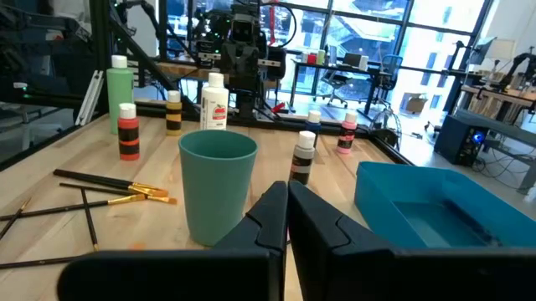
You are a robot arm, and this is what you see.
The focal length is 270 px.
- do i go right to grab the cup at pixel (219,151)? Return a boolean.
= false
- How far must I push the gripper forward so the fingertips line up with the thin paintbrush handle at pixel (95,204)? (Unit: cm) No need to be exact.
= 21
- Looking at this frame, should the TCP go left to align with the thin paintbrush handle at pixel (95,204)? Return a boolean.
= true
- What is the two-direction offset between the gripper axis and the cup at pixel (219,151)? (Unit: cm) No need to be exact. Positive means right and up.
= [-7, -6]
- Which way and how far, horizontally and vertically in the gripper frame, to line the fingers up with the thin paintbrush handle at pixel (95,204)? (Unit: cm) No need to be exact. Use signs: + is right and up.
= [-23, -14]
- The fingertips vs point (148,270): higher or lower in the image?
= higher
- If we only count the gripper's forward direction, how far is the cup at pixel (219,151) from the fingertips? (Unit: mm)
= 205
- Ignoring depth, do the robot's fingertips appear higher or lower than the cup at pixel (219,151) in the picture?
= lower
